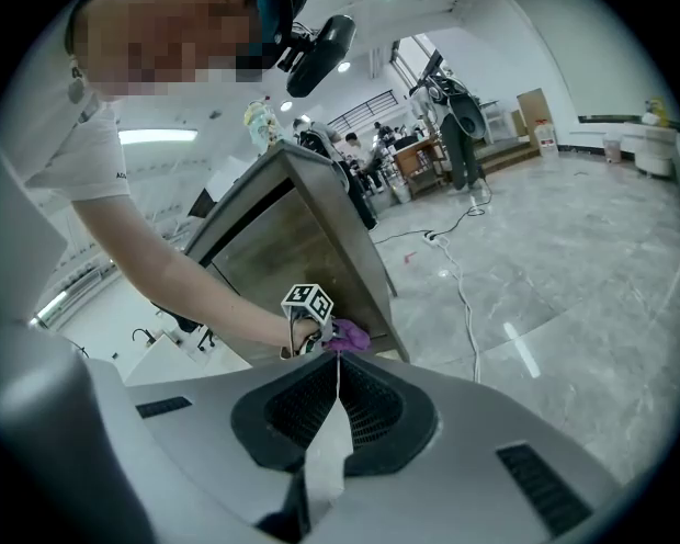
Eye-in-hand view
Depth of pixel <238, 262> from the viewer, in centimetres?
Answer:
41.0 centimetres
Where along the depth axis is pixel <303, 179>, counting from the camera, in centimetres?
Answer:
28.6 centimetres
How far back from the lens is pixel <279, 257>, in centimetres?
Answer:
37.8 centimetres
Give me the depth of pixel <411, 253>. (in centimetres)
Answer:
113.9 centimetres
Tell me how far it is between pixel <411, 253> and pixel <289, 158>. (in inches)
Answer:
42.2 inches
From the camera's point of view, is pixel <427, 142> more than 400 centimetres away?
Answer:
No
